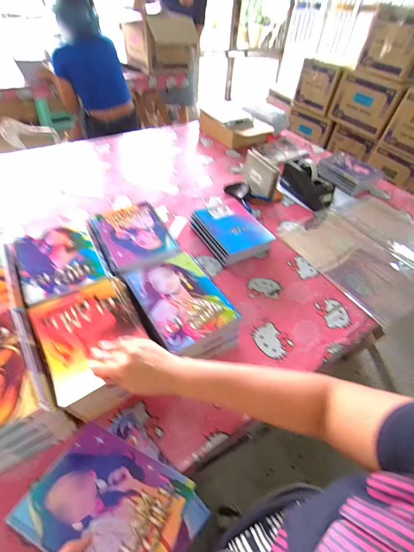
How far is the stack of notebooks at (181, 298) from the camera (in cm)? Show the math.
Endpoints: (162, 262), (212, 355)
True size ≈ 22.2 cm
Size in pixels = √((212 - 162)² + (355 - 262)²) = 106 px
Focal length ≈ 280 px
Distance = focal length · true size / size in pixels = 280 · 22.2 / 106 = 58.6 cm
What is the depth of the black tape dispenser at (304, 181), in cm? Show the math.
Endpoints: (284, 163), (331, 203)
True size ≈ 21.1 cm
Size in pixels = √((331 - 284)² + (203 - 163)²) = 62 px
Distance = focal length · true size / size in pixels = 280 · 21.1 / 62 = 95.3 cm
